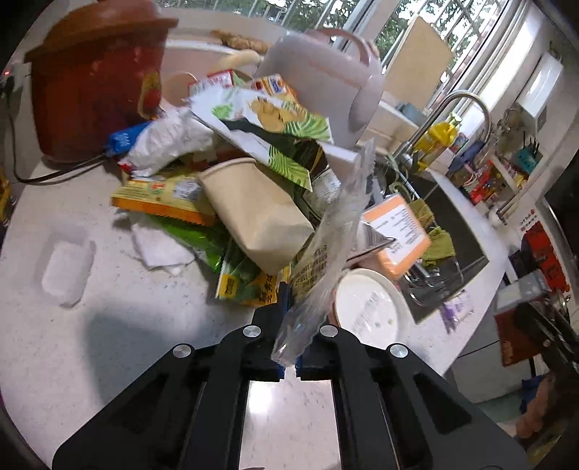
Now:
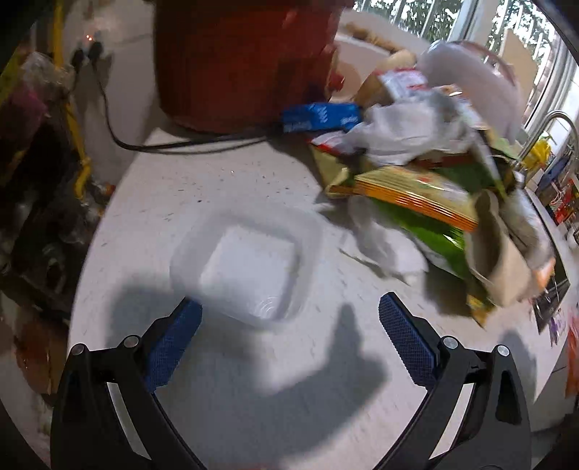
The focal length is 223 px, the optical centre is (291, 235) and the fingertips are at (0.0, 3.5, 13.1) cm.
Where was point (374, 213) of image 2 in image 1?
[143, 218]
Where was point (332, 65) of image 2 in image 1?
[147, 88]
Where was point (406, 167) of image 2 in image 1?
[154, 176]
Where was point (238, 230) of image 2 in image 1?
[61, 246]
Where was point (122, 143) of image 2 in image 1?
[18, 177]
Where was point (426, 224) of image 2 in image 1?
[171, 222]
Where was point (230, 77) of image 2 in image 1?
[69, 122]
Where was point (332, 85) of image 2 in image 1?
[149, 105]
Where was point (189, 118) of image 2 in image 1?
[52, 155]
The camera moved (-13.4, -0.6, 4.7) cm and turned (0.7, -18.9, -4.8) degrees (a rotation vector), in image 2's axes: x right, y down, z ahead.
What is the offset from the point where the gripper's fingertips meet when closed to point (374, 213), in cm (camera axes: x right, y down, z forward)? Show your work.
Match in image 1: (143, 218)
Lens distortion: too large to triangulate
Depth by eye ~ 15.0 cm
Right of the camera ~ 5.9 cm
Down from the camera ~ -1.5 cm
Offset = (right, down, depth) - fingertips = (5.9, -1.5, 15.0) - (0.0, 3.5, 13.1) = (5.9, -5.0, 1.9) cm
Would the fingertips close on that exact spot? no
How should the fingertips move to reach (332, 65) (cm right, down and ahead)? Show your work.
Match in image 1: (147, 88)
Lens distortion: too large to triangulate
Depth by eye ~ 18.0 cm
Right of the camera ~ 4.3 cm
Down from the camera ~ -17.7 cm
Offset = (right, down, depth) - fingertips = (4.3, -17.7, 18.0) - (0.0, 3.5, 13.1) = (4.3, -21.2, 4.9) cm
Would the fingertips close on that exact spot? no
